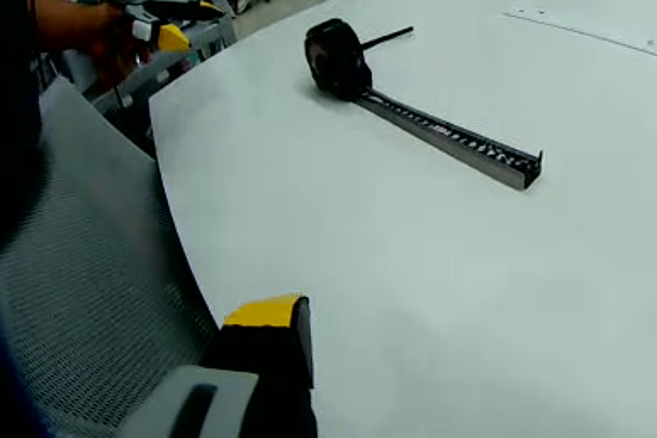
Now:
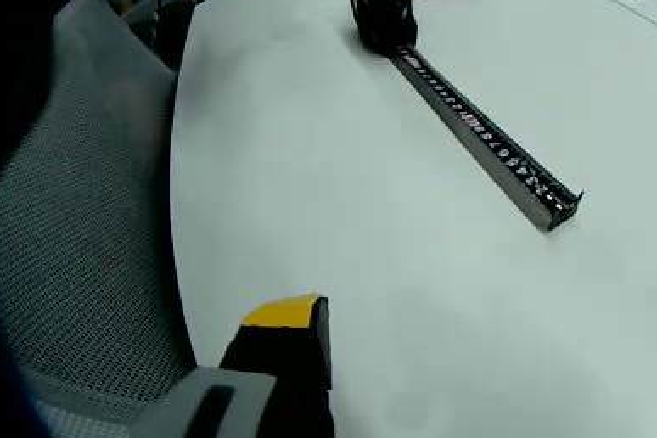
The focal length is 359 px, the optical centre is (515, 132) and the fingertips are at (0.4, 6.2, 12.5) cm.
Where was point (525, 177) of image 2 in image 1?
[495, 156]
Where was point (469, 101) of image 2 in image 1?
[432, 116]
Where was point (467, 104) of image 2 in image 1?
[431, 118]
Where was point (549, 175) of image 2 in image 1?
[512, 149]
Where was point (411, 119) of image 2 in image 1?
[386, 142]
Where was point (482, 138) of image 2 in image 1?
[453, 138]
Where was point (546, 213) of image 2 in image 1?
[519, 176]
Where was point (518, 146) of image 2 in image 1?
[482, 137]
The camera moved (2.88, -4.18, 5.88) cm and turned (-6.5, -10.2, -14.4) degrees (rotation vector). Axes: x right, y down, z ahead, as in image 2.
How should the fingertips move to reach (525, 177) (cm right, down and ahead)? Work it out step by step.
In image 1: (495, 156)
Lens distortion: small
Without the rotation = (495, 156) rotated by (6.5, 10.2, 14.4) degrees = (558, 118)
Shift in y = 118 - 177 = -59 px
Pixels from centre = 118 - 132 = -14 px
Depth = (focal length * move down - pixels from centre * move ahead) / shift = (359 * (-4.18) - (-14) * 5.88) / (-59) = (-1500.62 - (-82.32)) / (-59) = -1418.3 / (-59) = 24.0 cm
Right of the camera = (x - centre x) * depth / focal length = (525 - 515) * 24.0 / 359 = 0.7 cm
Down from the camera = (y - centre y) * depth / focal length = (177 - 132) * 24.0 / 359 = 3.0 cm
Offset = (right, down, depth) - fingertips = (0.7, 3.0, 24.0) - (0.4, 6.2, 12.5) = (0.3, -3.2, 11.5) cm
Between the fingers? no
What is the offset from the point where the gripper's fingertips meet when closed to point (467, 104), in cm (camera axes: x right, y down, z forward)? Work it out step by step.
In image 1: (431, 118)
Lens distortion: small
Without the rotation = (431, 118) rotated by (6.5, 10.2, 14.4) degrees = (506, 66)
Shift in x = 506 - 467 = 39 px
Pixels from centre = 506 - 515 = -9 px
Depth = (focal length * move right - pixels from centre * move ahead) / shift = (359 * 2.88 - (-9) * 5.88) / 39 = (1033.92 - (-52.92)) / 39 = 1086.84 / 39 = 27.9 cm
Right of the camera = (x - centre x) * depth / focal length = (467 - 515) * 27.9 / 359 = -3.7 cm
Down from the camera = (y - centre y) * depth / focal length = (104 - 132) * 27.9 / 359 = -2.2 cm
Offset = (right, down, depth) - fingertips = (-3.7, -2.2, 27.9) - (0.4, 6.2, 12.5) = (-4.1, -8.4, 15.4) cm
Between the fingers? no
